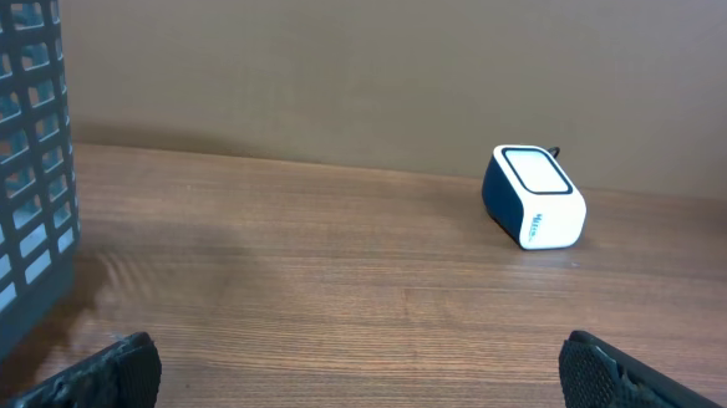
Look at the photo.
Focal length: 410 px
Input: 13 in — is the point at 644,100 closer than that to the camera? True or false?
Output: False.
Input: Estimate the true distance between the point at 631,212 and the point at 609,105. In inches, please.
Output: About 6.6 in, straight-line.
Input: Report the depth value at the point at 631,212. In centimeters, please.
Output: The point at 631,212 sits about 61.5 cm away.
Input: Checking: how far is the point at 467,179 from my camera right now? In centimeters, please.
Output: Somewhere near 64.2 cm.
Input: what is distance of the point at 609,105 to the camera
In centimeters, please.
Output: Its depth is about 60.3 cm.
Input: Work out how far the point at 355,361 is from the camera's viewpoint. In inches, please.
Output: It's 12.1 in away.
